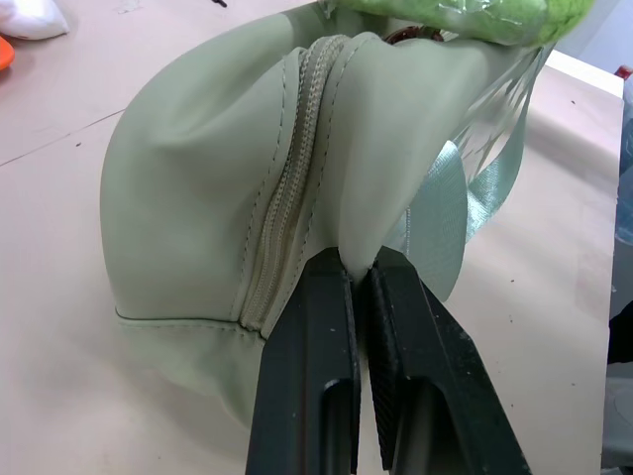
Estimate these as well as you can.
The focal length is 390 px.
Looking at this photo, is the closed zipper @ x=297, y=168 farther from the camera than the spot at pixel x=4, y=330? no
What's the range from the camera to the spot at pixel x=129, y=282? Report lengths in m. 0.11 meters
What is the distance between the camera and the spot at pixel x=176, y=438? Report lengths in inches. 6 inches
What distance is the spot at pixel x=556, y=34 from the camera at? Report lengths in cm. 11 centimeters
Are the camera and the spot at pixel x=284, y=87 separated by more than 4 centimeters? yes
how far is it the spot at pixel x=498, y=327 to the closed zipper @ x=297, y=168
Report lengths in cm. 20 centimeters
